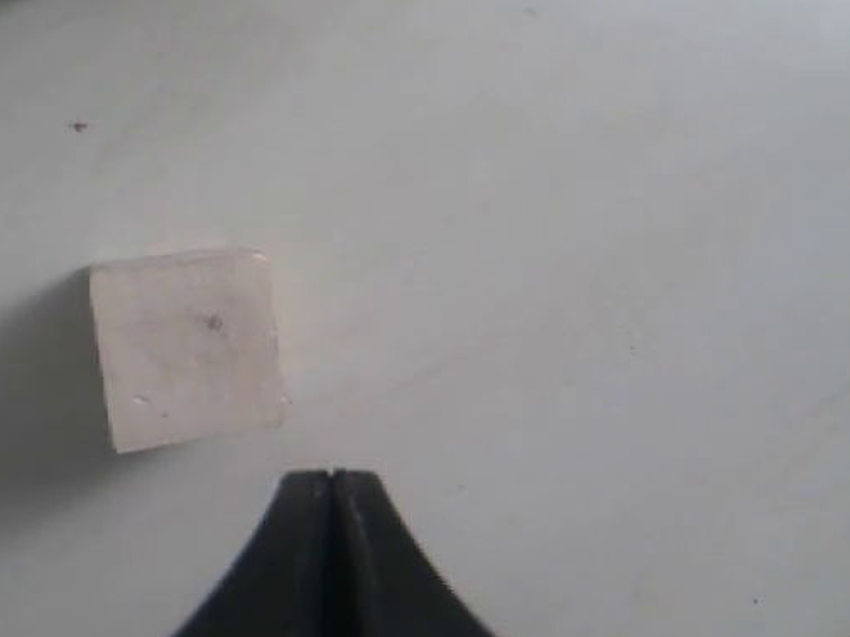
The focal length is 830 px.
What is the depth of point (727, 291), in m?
0.265
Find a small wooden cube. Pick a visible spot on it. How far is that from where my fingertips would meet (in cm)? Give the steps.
Where the fingertips would meet: at (341, 533), depth ≈ 12.0 cm
Small wooden cube: at (185, 320), depth ≈ 18.2 cm
Ahead = object depth - fingertip depth = 18.2 - 12.0 = 6.2 cm
Right of the fingertips ≈ -3.3 cm
Down from the fingertips ≈ -3.0 cm
Straight-line distance = sqrt(ahead^2 + right^2 + down^2) = sqrt(6.2^2 + (-3.3)^2 + (-3.0)^2) = 7.6 cm
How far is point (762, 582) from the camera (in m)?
0.279
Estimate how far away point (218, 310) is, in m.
0.183
